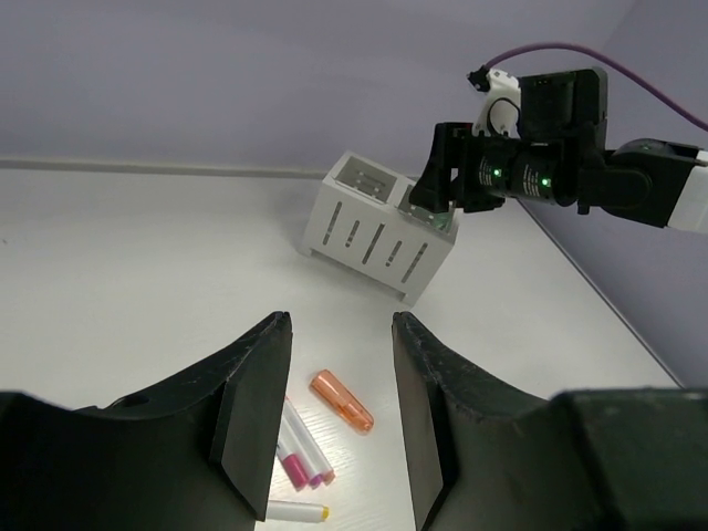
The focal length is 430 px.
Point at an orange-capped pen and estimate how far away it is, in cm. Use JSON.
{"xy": [325, 384], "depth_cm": 48.9}
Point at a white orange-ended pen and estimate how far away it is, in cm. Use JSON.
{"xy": [289, 511], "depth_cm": 39.7}
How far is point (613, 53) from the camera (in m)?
0.84
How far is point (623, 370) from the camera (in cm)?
70.2
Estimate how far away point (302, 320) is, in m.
0.56
